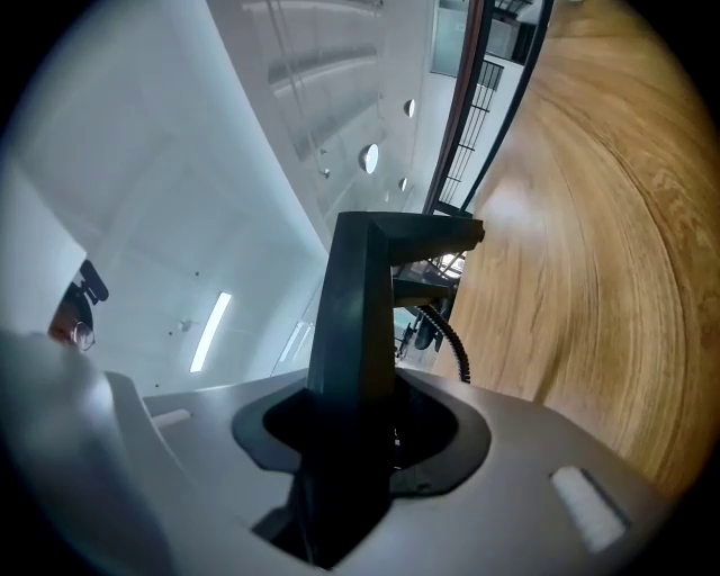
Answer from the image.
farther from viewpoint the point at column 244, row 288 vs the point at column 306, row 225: the point at column 244, row 288
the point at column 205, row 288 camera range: 7 feet
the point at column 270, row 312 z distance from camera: 10 feet
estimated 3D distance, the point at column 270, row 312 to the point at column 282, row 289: 2 feet
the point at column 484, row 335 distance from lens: 1 foot
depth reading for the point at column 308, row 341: 10 feet
